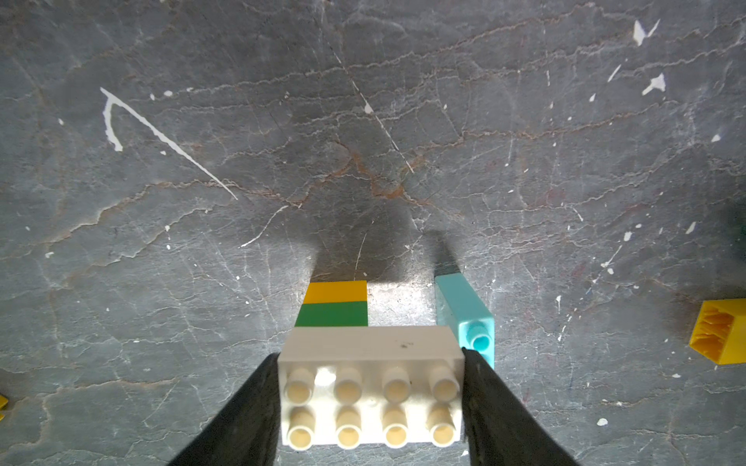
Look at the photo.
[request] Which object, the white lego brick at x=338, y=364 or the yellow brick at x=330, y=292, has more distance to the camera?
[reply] The yellow brick lies farther out.
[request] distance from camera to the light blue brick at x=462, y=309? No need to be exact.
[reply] The camera is 12 cm from the light blue brick at x=462, y=309.
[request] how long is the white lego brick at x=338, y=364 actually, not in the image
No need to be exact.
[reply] close to 6 cm
